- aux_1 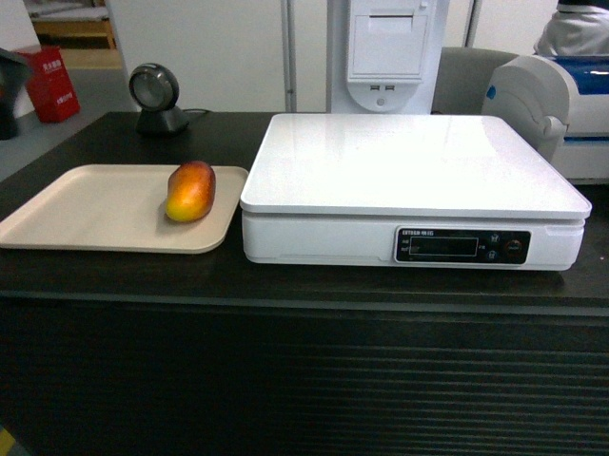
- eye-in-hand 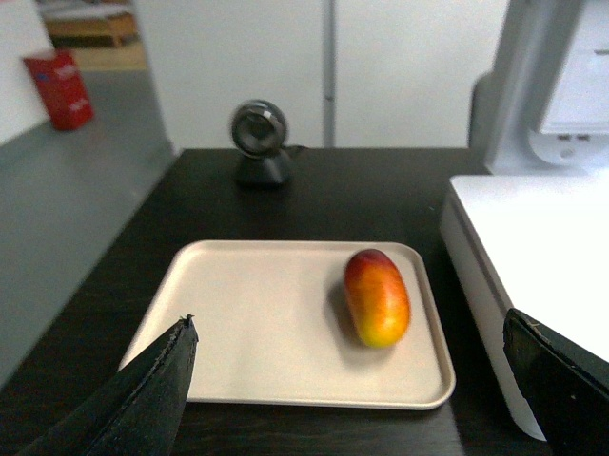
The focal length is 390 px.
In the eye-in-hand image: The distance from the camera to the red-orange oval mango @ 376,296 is 36 centimeters.
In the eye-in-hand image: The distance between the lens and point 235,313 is 42 centimeters.
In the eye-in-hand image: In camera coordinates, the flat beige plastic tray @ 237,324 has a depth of 40 centimeters.
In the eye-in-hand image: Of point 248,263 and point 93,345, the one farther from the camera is point 248,263.
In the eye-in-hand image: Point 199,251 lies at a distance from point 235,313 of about 12 centimeters.
